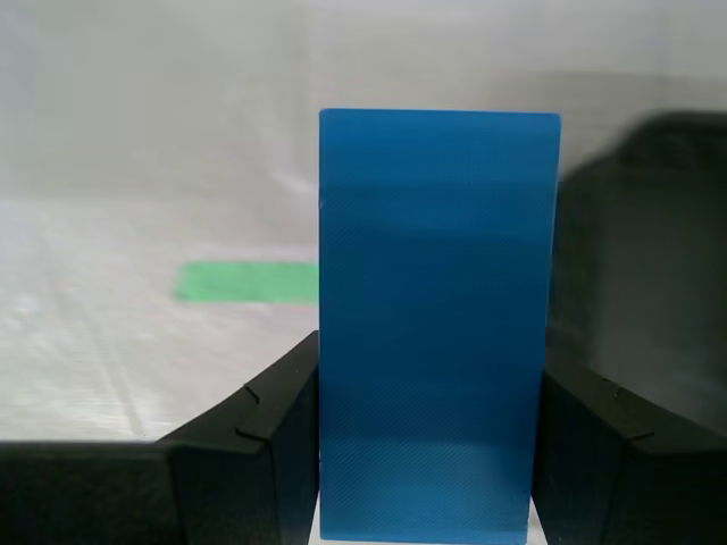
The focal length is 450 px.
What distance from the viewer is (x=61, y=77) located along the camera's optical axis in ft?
0.647

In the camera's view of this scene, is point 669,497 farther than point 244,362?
No

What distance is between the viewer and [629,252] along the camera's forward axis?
21.2 centimetres

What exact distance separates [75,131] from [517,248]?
0.684ft

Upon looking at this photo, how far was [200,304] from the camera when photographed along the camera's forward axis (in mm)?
199

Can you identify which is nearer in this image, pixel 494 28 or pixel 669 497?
pixel 669 497

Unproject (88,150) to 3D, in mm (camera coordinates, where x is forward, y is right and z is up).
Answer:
(198, -127, 57)

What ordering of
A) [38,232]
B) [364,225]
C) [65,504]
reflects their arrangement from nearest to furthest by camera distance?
[65,504]
[364,225]
[38,232]

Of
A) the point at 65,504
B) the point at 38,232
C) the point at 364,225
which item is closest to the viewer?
the point at 65,504

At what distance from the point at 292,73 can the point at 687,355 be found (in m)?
0.233

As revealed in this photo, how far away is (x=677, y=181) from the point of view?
0.212m

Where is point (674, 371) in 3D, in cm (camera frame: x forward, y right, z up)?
(21.9, 14.9, -4.7)

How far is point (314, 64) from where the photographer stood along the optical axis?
0.199 meters

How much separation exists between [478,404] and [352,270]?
32 mm

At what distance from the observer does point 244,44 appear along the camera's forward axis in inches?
7.82

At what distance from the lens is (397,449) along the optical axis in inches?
3.14

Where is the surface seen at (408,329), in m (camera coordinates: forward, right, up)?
(0.077, 0.006, -0.009)

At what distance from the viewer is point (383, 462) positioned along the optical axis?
0.080 m

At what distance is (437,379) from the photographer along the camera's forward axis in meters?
0.078

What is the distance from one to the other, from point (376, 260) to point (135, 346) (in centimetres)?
16.6

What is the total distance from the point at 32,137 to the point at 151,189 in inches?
2.27

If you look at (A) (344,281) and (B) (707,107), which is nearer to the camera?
(A) (344,281)

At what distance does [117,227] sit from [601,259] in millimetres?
223
